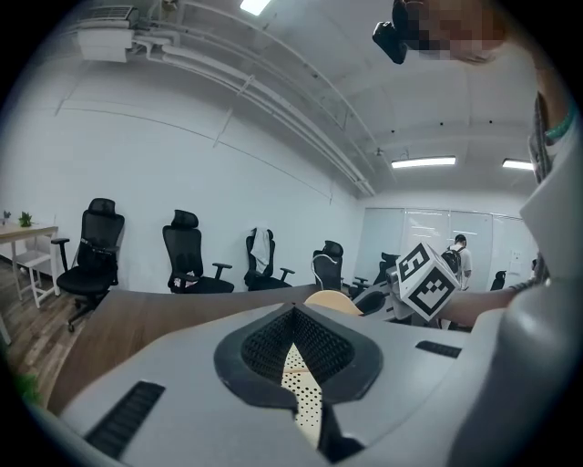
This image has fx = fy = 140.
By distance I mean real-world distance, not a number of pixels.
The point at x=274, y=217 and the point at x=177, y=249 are 4.6 feet apart.
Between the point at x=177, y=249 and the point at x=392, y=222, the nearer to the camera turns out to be the point at x=177, y=249.
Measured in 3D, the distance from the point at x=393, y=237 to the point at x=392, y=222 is 1.3 feet.
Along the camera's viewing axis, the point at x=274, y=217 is 7.0 feet out.
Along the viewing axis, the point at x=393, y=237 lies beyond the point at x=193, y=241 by 5.2 feet.
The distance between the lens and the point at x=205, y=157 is 4.7 feet.
